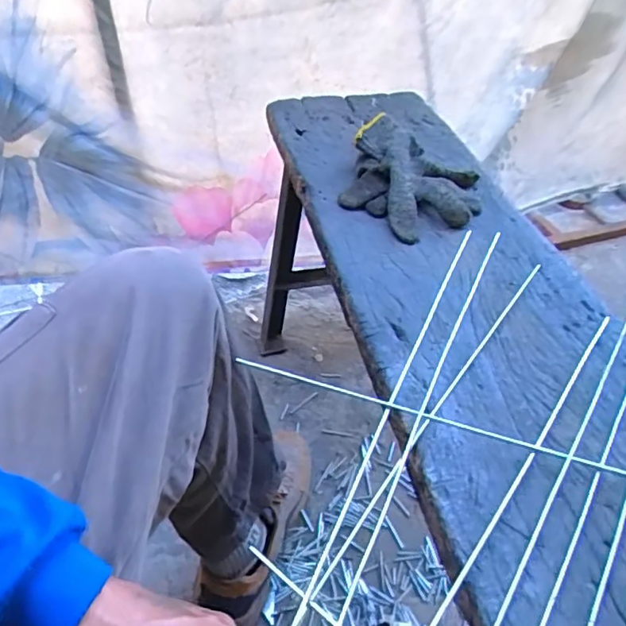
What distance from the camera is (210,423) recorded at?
47.5 centimetres

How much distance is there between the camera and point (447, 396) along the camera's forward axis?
43.9 cm

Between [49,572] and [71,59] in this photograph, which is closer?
[49,572]

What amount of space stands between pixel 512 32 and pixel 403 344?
853 mm

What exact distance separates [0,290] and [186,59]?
549 mm

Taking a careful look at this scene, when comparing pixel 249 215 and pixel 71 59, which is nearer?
pixel 71 59

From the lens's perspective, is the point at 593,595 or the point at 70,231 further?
the point at 70,231

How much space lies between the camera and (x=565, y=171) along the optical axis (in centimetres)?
129.5

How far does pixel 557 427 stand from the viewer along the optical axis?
1.402 ft

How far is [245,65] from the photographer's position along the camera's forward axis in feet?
3.30

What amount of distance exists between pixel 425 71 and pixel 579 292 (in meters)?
0.64

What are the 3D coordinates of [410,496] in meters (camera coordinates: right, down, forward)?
(0.143, 0.270, 0.797)

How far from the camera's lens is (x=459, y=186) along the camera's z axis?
65.3 cm

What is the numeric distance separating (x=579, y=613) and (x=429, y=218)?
0.40 metres

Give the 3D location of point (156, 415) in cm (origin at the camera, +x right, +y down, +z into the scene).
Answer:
(-10.5, 6.9, 36.4)

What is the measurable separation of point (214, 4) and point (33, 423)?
0.77 metres

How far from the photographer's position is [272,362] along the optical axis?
3.275 feet

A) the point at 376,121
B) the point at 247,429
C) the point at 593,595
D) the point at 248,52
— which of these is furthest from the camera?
the point at 248,52

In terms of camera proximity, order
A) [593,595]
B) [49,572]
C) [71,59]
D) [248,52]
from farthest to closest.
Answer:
[248,52], [71,59], [593,595], [49,572]

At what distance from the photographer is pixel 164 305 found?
38.8cm

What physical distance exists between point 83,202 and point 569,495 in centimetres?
92.2

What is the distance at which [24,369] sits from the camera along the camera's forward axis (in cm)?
35.1

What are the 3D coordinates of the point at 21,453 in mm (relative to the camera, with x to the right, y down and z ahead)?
(-181, 87, 339)
